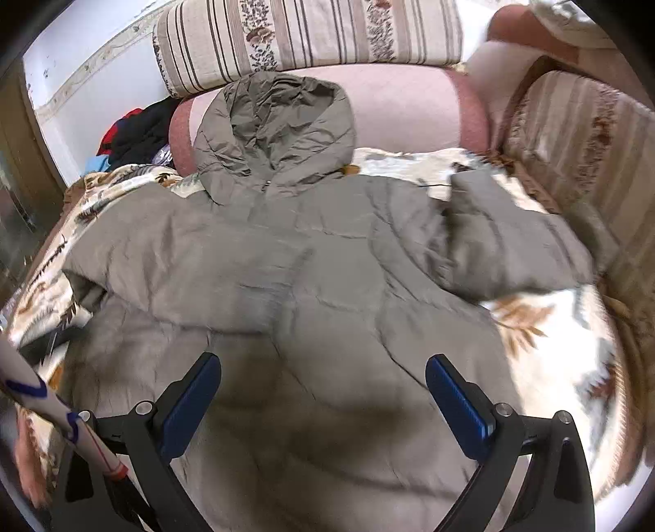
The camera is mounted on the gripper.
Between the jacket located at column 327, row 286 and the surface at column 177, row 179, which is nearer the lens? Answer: The jacket located at column 327, row 286.
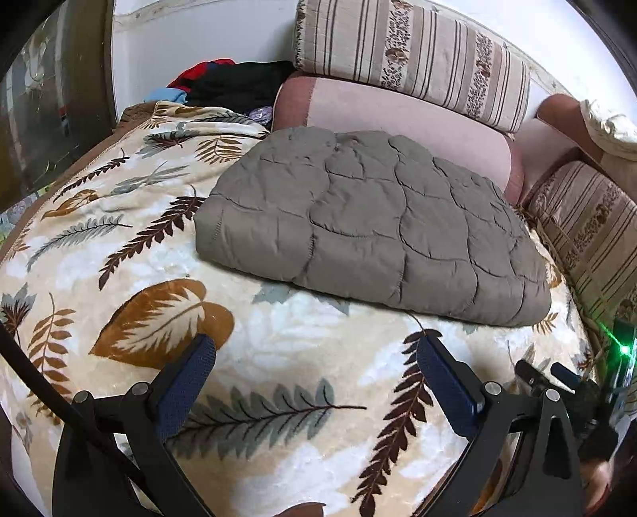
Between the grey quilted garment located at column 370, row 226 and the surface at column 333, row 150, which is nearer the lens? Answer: The grey quilted garment located at column 370, row 226.
